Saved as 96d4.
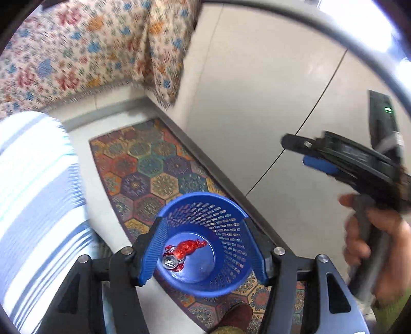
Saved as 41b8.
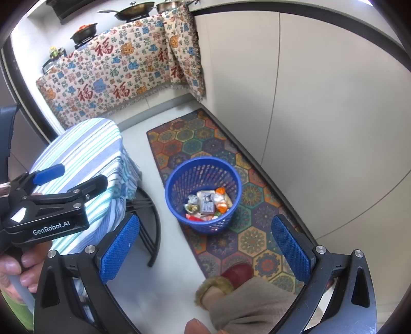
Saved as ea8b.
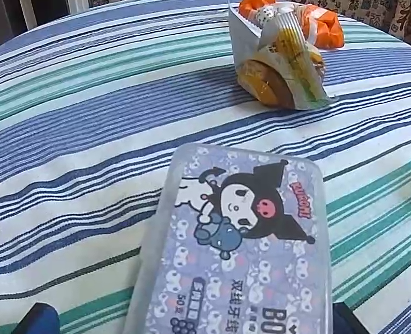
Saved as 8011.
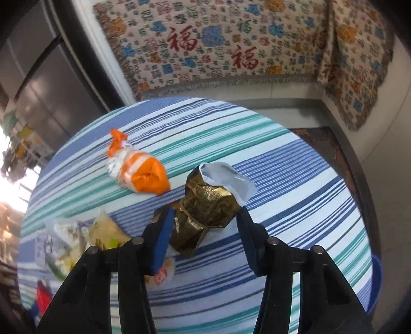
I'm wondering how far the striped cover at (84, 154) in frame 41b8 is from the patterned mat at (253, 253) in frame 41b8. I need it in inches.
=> 28.6
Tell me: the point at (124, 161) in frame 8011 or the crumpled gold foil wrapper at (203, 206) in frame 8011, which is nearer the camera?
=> crumpled gold foil wrapper at (203, 206) in frame 8011
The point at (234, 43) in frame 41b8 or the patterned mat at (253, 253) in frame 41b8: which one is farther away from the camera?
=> patterned mat at (253, 253) in frame 41b8
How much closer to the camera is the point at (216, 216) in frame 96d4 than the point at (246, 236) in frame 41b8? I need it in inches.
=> 6.7
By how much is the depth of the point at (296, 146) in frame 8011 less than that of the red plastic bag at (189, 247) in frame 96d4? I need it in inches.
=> 14.3
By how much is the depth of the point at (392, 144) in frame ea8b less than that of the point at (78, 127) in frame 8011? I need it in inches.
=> 22.9
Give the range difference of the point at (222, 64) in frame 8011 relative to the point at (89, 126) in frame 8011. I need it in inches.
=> 11.5
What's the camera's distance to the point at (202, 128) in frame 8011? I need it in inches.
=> 8.1
